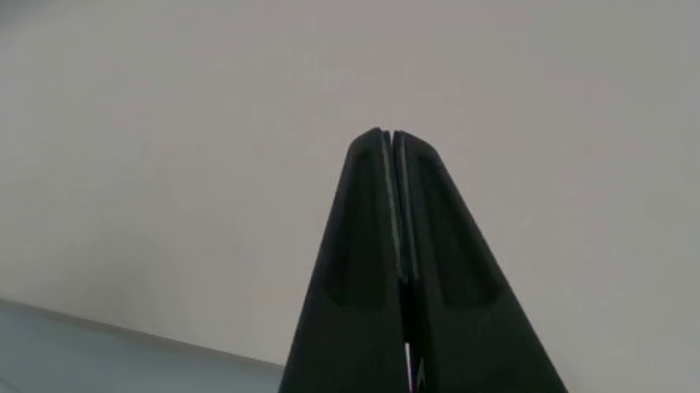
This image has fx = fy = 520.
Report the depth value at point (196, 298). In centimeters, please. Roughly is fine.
Approximately 32 cm.
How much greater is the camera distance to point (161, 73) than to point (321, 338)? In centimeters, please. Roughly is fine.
Approximately 36 cm.
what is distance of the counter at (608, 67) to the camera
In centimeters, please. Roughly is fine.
Approximately 46 cm.
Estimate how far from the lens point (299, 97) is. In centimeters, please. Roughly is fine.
Approximately 43 cm.
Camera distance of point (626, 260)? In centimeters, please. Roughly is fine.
Approximately 34 cm.
